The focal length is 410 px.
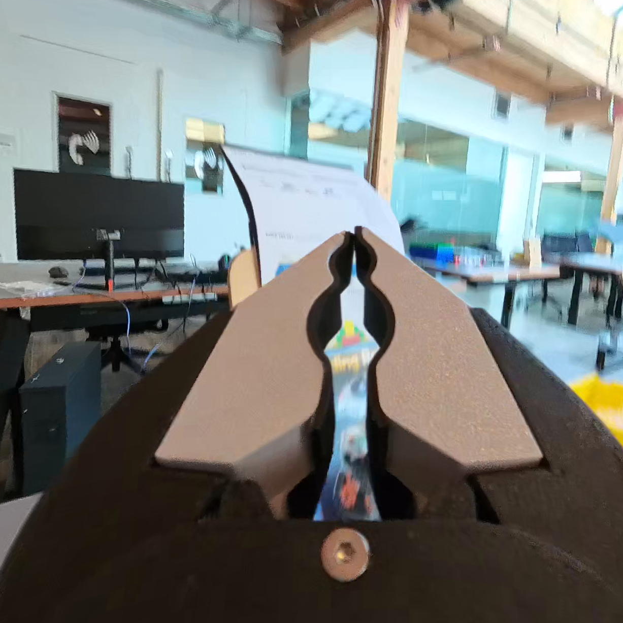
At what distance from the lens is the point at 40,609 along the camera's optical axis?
0.057 meters

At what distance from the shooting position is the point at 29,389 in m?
1.483

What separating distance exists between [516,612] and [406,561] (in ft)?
0.041

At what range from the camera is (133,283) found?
170.3cm

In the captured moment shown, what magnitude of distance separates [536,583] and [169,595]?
42 mm

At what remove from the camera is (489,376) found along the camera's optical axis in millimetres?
77

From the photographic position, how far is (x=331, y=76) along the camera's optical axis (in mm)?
4341

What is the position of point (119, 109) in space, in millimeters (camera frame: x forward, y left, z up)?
(3993, 1831, 1979)

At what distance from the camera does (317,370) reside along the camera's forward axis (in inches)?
3.23

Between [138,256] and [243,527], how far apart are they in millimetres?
1758

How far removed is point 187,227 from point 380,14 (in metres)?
2.839

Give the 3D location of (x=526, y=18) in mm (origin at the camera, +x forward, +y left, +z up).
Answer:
(3853, -2314, 3165)

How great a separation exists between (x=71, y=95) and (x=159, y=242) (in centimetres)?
312.1

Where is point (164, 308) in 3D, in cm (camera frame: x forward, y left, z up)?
(171.9, 57.3, 2.6)

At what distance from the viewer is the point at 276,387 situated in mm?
80

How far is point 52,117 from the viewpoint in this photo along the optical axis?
3770 millimetres

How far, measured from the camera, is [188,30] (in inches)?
159.66
